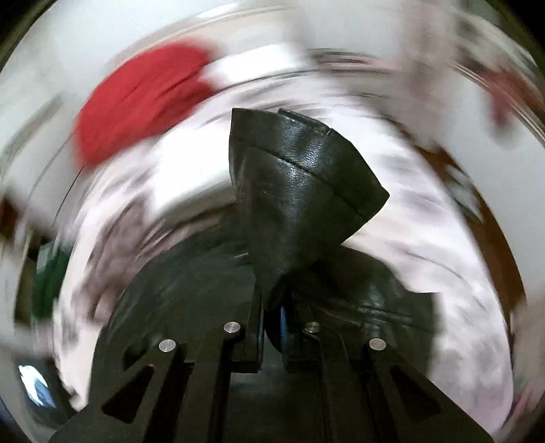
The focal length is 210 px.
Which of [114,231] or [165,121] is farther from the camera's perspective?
[165,121]

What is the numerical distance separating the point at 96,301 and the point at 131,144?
2.167ft

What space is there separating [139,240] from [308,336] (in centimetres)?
36.5

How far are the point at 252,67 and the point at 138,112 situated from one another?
0.58 metres

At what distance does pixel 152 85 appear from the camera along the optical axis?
2.138 ft

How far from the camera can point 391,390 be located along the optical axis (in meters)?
0.04

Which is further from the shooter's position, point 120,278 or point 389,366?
point 120,278

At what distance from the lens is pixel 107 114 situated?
0.63 metres

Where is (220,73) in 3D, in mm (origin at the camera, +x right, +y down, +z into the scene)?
(-256, -772, 821)

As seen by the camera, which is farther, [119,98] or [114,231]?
[119,98]

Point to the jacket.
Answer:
[300, 177]

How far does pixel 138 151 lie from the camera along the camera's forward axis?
57.9cm

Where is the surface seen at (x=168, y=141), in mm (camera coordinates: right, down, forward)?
(-208, -176, 366)

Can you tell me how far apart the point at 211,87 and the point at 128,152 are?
487mm

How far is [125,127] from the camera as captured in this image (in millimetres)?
638

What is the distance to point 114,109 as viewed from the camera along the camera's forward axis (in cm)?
62.6

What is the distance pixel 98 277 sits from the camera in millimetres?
304

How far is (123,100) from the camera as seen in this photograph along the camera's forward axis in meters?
0.62
